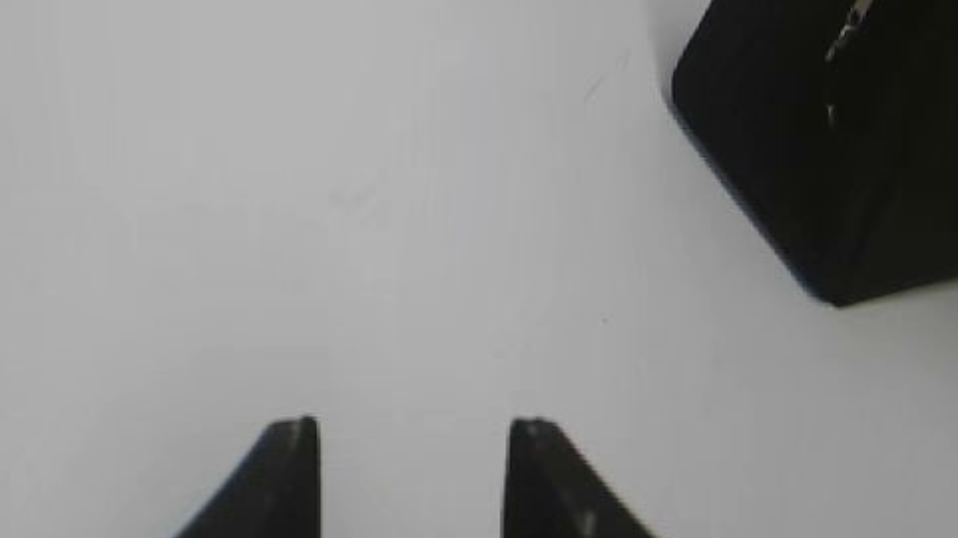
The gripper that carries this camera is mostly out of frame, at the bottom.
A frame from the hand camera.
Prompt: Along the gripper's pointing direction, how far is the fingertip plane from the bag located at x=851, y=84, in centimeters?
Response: about 29.3 cm

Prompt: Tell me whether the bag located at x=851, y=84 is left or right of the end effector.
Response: right

